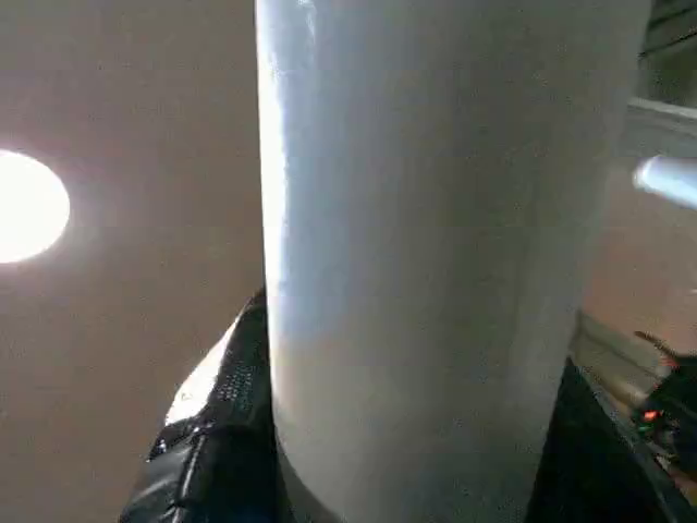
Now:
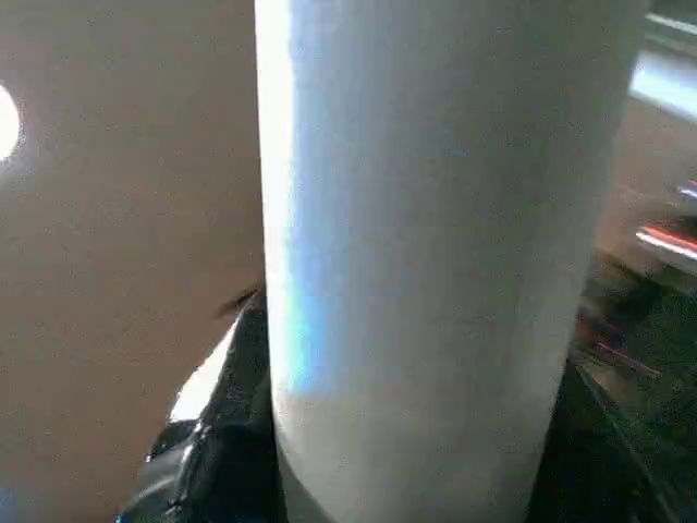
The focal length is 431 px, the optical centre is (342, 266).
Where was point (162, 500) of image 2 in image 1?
on the gripper
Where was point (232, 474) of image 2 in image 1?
on the gripper
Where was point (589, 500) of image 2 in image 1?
on the gripper
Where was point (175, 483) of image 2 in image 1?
on the gripper
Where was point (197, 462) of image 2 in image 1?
on the gripper
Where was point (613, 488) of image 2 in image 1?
on the gripper
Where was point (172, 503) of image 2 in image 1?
on the gripper
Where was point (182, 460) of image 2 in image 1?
on the gripper
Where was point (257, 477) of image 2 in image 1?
on the gripper
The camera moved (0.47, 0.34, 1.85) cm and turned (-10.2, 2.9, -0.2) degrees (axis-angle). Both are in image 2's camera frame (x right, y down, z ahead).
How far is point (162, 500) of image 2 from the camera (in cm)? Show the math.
In image 1: it moves with the camera, so can't triangulate
Depth ≈ 5.4 cm
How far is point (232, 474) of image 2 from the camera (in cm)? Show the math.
In image 1: it moves with the camera, so can't triangulate
Depth ≈ 5.9 cm
